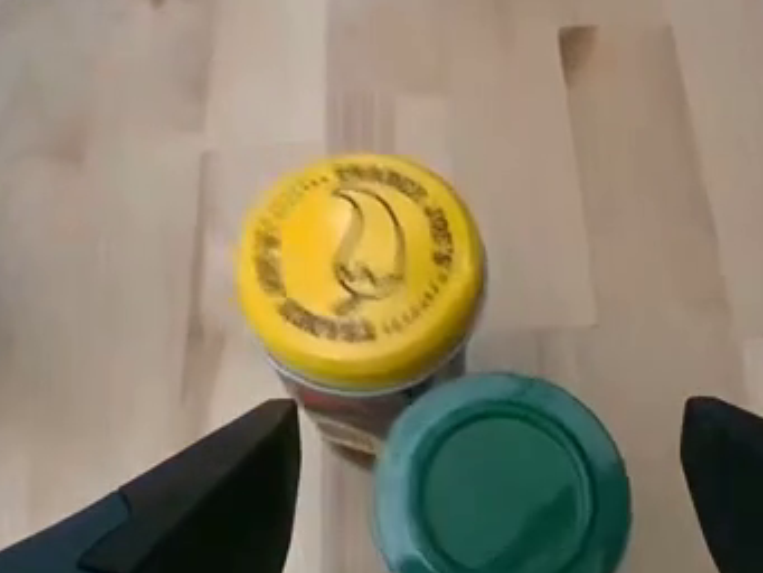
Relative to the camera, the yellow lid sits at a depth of 13.7 centimetres.
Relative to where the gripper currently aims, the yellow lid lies 2.1 centimetres to the left and 2.0 centimetres up.
